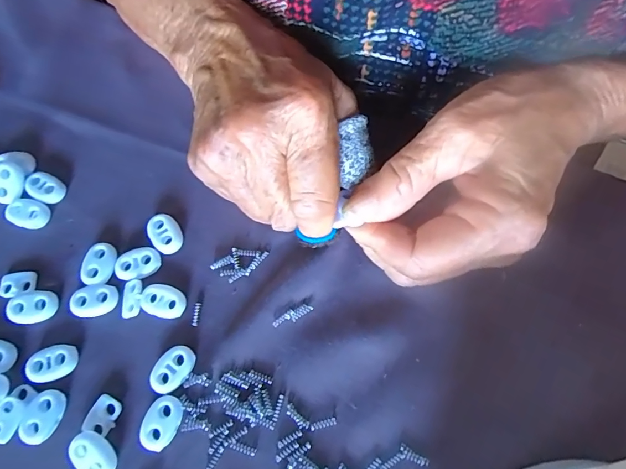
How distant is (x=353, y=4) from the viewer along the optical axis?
0.174 metres

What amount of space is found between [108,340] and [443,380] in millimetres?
161

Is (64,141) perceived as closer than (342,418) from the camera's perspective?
No

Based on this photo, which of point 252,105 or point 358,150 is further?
point 358,150

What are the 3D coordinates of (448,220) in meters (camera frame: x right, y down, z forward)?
(0.054, -0.006, 0.160)

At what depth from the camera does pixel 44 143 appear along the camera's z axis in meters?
0.233

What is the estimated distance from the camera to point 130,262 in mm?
203

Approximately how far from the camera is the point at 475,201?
0.516 ft

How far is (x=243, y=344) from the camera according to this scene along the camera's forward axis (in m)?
0.191

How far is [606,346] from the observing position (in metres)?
0.191

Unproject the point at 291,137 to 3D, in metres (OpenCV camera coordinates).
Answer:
(-0.008, -0.039, 0.162)

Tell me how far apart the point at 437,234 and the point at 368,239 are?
3.0 centimetres

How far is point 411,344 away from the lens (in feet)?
0.626

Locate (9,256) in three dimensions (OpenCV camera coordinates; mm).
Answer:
(-161, 12, 212)

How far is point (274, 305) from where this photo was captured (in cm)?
19.5

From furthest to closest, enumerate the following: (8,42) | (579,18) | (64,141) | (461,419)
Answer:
(8,42), (64,141), (461,419), (579,18)

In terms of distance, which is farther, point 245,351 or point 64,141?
point 64,141

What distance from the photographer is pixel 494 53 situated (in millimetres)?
172

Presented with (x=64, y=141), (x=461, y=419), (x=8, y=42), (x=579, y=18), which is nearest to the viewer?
(x=579, y=18)

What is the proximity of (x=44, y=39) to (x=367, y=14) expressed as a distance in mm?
219

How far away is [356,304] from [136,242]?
11.8cm

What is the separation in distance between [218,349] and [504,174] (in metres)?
0.146

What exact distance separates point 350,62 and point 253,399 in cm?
17.4
